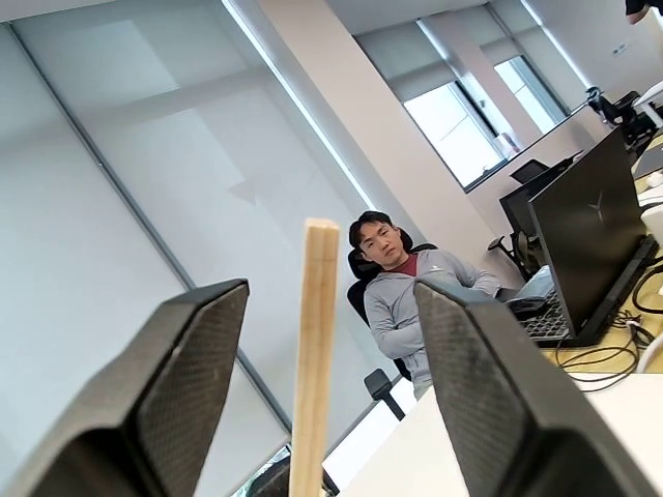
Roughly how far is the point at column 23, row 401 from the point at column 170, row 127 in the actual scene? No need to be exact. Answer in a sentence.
The segment joining the point at column 23, row 401 and the point at column 170, row 127 has a length of 5 ft.
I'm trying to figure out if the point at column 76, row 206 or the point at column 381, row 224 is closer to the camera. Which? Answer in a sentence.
Comparing the point at column 76, row 206 and the point at column 381, row 224, the smaller distance from the camera belongs to the point at column 381, row 224.
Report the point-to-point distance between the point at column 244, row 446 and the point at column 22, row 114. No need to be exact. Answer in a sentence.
Going straight from the point at column 244, row 446 to the point at column 22, row 114 covers 6 ft.
